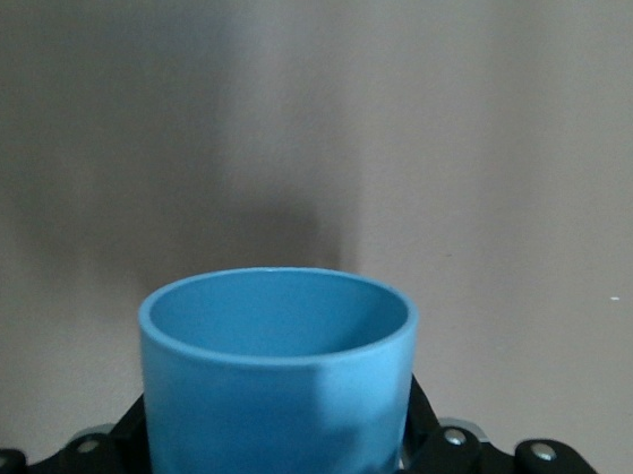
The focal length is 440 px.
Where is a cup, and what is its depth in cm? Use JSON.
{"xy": [275, 369], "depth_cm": 9.3}
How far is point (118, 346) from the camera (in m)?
0.19
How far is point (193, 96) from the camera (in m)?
0.19
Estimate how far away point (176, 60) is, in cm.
19.0
